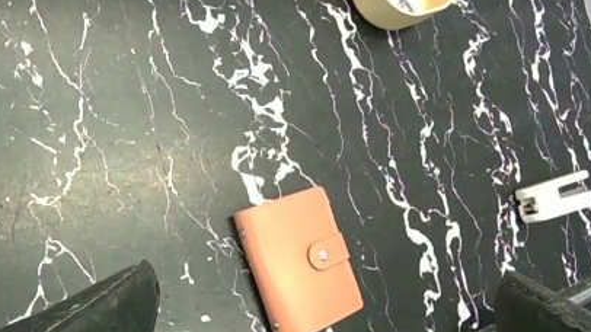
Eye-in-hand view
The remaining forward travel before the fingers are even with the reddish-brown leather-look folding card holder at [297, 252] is 0.173m.
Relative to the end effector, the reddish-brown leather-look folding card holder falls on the left.
